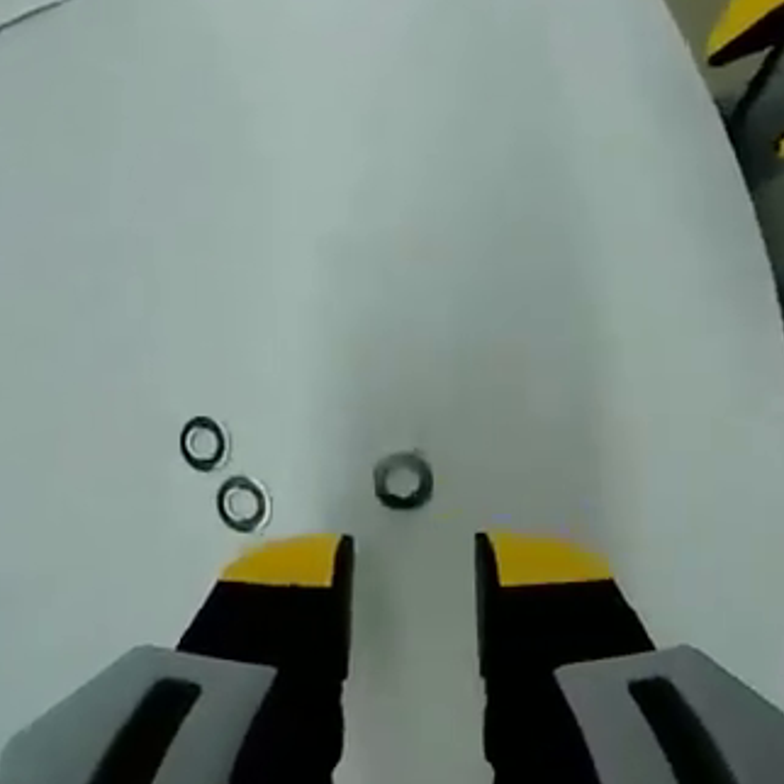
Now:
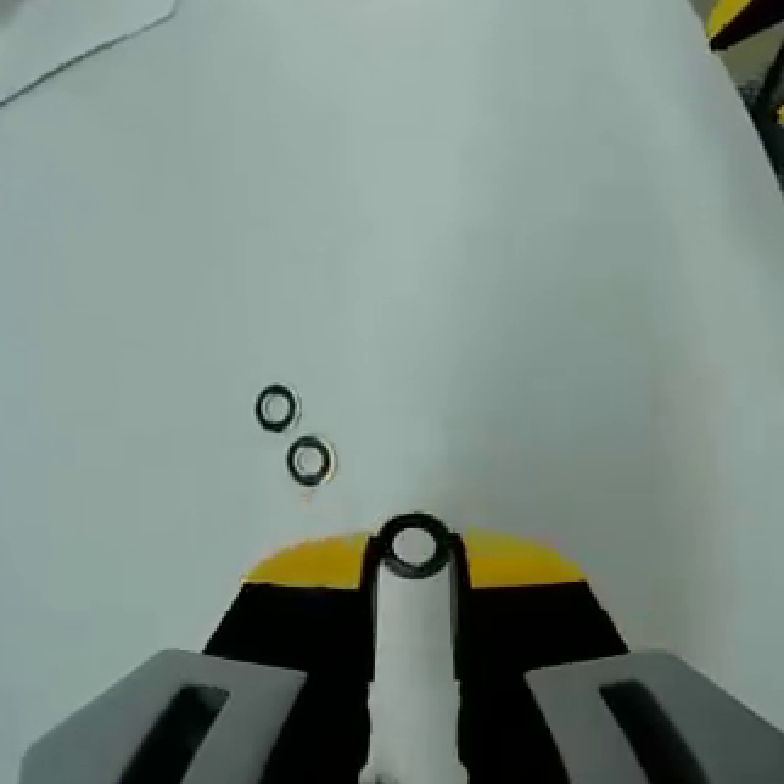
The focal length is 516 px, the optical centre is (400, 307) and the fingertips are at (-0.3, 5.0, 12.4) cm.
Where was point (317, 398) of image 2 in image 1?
[246, 432]
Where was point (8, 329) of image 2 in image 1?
out of view
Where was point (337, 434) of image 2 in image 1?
[272, 477]
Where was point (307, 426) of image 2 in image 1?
[237, 466]
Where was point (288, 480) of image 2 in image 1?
[218, 524]
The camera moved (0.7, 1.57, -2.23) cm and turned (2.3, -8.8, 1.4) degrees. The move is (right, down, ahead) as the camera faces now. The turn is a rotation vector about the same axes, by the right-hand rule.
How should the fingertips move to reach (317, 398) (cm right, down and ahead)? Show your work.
Same point in image 1: (246, 432)
Lens distortion: too large to triangulate
Depth: about 19.6 cm
Right of the camera = (x - centre x) * depth / focal length = (317 - 400) * 19.6 / 516 = -3.2 cm
Down from the camera = (y - centre y) * depth / focal length = (398 - 307) * 19.6 / 516 = 3.5 cm
From the fingertips = (right, down, depth) - fingertips = (-3.2, 3.5, 19.6) - (-0.3, 5.0, 12.4) = (-2.9, -1.5, 7.2) cm
Between the fingers? no
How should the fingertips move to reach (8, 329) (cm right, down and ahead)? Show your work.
Same point in image 1: out of view, so can't triangulate
Depth: about 24.3 cm
Right of the camera: about -23.5 cm
Down from the camera: about 1.3 cm
From the fingertips = (right, down, depth) - fingertips = (-23.5, 1.3, 24.3) - (-0.3, 5.0, 12.4) = (-23.2, -3.7, 11.9) cm
Between the fingers? no
